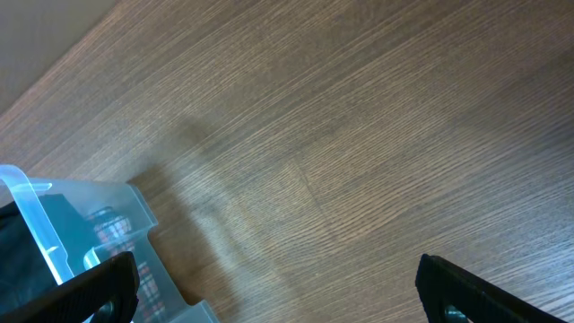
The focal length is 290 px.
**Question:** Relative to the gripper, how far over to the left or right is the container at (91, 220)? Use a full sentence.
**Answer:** The arm's lateral step to align the jaws with the container at (91, 220) is 7.7 inches to the left.

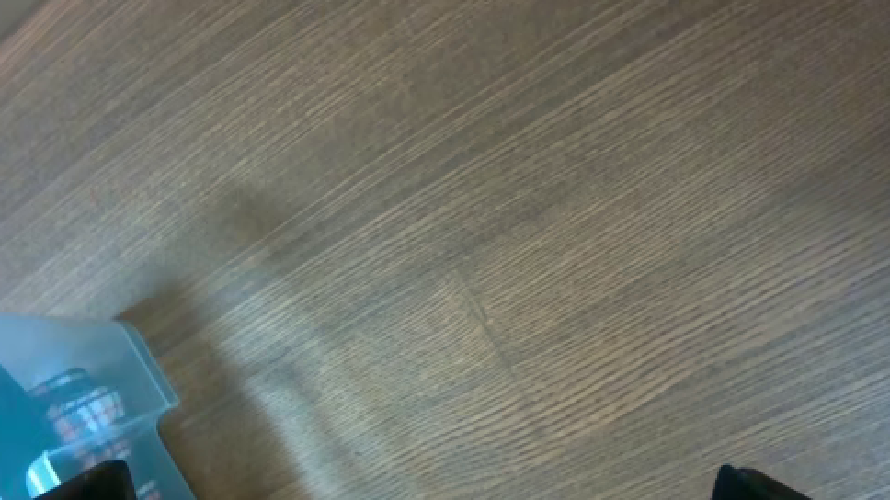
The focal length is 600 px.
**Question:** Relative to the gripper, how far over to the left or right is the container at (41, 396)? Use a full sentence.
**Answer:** The arm's lateral step to align the jaws with the container at (41, 396) is 7.7 inches to the left.

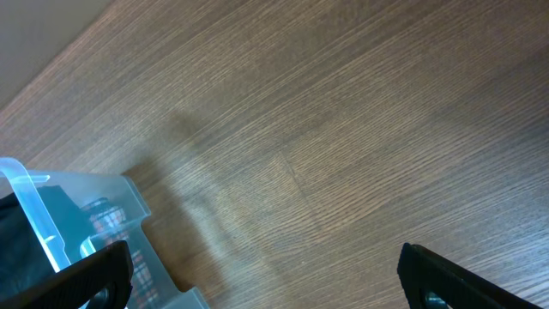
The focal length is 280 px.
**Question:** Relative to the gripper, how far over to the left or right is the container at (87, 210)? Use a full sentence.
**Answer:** The arm's lateral step to align the jaws with the container at (87, 210) is 7.7 inches to the left.

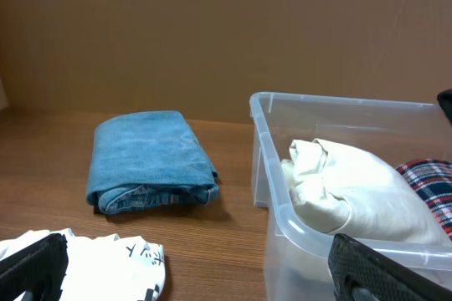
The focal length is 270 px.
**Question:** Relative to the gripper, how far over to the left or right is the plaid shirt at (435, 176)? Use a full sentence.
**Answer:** The arm's lateral step to align the jaws with the plaid shirt at (435, 176) is 11.5 inches to the right.

